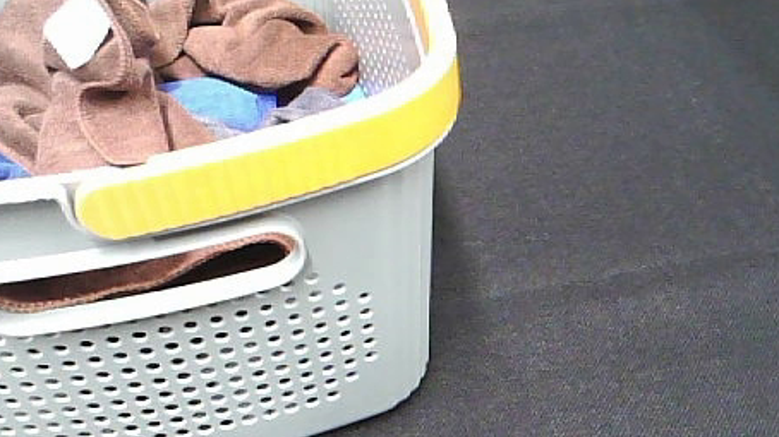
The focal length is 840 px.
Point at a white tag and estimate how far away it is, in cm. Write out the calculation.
Location: (76, 29)
Endpoints: (56, 51), (101, 6)
Span in pixels = sqrt((101 - 56)^2 + (51 - 6)^2) = 64 px
True span ≈ 3.2 cm
Distance from the camera = focal length * true span / span in pixels = 840 * 3.2 / 64 = 42.0 cm
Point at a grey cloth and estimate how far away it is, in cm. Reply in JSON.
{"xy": [687, 223], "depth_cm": 50.4}
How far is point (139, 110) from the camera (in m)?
0.434
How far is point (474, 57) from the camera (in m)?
0.633
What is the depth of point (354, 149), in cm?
28.4
